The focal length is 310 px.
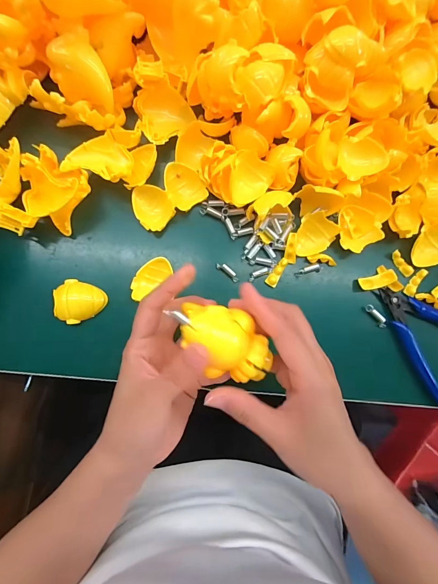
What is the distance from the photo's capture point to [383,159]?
0.915 feet

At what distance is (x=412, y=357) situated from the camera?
11.78 inches

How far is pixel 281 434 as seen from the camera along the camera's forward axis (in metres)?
0.200

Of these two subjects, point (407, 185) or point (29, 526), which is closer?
point (29, 526)

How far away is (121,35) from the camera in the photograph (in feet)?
0.893

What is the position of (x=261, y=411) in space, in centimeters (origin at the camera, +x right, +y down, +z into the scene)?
(2.8, 7.8, 20.0)

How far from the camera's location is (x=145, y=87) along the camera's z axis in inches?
11.11

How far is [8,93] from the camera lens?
0.269 m

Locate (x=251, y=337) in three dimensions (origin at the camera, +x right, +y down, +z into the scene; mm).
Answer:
(22, 32, 214)

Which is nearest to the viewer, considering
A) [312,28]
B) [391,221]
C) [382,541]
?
[382,541]

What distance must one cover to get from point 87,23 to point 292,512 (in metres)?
0.494

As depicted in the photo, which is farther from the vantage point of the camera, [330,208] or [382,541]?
[330,208]

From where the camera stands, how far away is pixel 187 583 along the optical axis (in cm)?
20.1

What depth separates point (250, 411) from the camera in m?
0.200

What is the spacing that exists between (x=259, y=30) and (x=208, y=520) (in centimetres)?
42.9

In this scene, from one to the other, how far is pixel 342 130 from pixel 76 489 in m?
0.377

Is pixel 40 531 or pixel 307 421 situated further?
pixel 40 531

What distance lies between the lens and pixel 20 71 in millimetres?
269

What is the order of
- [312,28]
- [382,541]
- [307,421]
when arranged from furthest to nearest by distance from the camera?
1. [312,28]
2. [382,541]
3. [307,421]

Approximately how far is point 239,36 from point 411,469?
67.0 cm

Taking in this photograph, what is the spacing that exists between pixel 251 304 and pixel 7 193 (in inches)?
9.24

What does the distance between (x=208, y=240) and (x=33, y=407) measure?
1.146 ft

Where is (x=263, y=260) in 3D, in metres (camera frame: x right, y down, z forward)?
(0.043, -0.030, 0.300)
